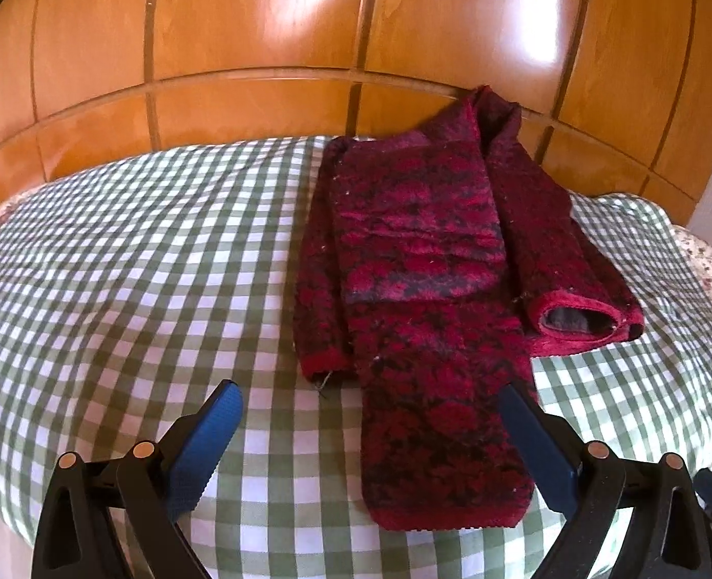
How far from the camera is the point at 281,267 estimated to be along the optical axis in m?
0.27

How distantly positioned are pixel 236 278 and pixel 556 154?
0.73m

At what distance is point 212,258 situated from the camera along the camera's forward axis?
0.27 metres

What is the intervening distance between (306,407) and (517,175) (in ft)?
1.47

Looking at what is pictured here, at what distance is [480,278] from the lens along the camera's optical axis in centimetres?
23.8

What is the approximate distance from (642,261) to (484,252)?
48.6cm

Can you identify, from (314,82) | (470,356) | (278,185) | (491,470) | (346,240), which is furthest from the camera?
(314,82)

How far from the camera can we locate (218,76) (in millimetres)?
425

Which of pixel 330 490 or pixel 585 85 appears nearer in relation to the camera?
pixel 330 490

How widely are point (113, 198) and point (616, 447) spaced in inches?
24.85

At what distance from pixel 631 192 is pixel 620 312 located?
842mm

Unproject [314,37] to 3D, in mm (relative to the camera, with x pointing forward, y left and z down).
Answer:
(410, 78, -429)

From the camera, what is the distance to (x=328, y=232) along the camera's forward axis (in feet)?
0.94

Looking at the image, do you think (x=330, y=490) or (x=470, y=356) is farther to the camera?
(x=470, y=356)

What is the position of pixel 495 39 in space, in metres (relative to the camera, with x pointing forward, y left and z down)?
(0.420, -0.258, -0.485)

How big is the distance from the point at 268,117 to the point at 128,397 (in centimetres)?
50.3

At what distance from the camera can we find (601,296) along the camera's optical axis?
0.21 metres

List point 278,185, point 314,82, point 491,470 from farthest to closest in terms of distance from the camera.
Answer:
point 314,82
point 278,185
point 491,470

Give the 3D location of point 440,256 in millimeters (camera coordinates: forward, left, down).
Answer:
(247, -67, -27)

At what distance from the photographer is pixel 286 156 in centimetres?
44.7

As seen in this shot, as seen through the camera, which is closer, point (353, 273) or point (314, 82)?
point (353, 273)

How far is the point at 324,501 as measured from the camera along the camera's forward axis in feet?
0.47

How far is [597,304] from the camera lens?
0.652ft
